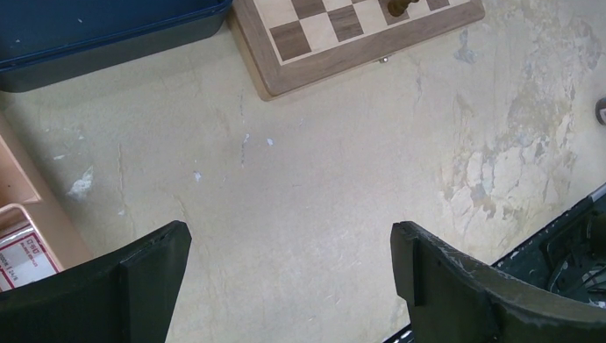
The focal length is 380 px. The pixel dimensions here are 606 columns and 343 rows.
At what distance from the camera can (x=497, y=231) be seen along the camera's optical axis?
0.452m

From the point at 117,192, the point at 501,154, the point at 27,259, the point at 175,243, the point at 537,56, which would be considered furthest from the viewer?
the point at 537,56

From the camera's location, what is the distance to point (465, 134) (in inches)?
17.29

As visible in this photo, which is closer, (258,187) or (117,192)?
(117,192)

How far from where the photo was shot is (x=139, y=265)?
10.5 cm

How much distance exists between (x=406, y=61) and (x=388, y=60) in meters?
0.024

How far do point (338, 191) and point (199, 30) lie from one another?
0.190m

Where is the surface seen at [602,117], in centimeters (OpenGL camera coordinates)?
(44.2, 7.9, -53.7)

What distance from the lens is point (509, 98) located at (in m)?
0.471

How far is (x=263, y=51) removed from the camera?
32.2 centimetres

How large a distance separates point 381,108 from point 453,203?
0.465 ft

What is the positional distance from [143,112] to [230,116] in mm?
70

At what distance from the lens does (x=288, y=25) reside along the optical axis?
33.1 centimetres

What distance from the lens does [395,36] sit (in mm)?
376

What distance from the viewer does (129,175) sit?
0.989 ft

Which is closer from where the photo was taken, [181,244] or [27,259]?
[181,244]

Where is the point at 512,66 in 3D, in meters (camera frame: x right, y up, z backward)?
(0.272, 0.136, -0.476)

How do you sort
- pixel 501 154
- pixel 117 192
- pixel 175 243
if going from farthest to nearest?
pixel 501 154, pixel 117 192, pixel 175 243

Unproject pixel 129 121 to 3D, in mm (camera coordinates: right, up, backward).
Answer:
(-138, 40, -303)

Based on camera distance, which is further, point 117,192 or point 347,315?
point 347,315

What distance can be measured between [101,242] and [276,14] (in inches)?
9.25

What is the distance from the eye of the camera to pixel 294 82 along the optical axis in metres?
0.332

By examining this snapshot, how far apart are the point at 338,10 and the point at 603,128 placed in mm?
470
